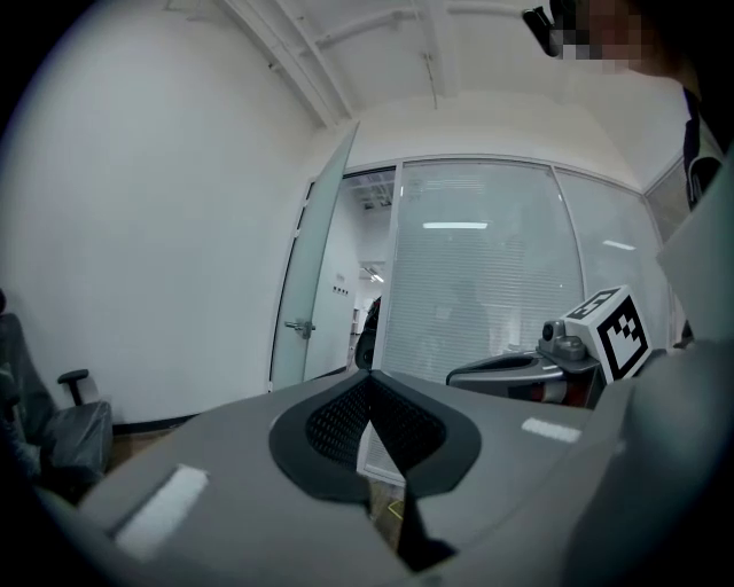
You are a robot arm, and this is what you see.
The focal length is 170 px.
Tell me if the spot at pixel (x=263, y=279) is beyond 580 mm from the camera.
Yes.

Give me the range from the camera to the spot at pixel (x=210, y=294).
95 cm.

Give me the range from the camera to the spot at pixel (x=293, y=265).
137 cm.

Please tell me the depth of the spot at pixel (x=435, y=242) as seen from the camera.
97 cm.

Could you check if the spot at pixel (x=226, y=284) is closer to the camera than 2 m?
Yes.

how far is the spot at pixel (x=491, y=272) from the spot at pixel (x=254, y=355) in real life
176 cm.

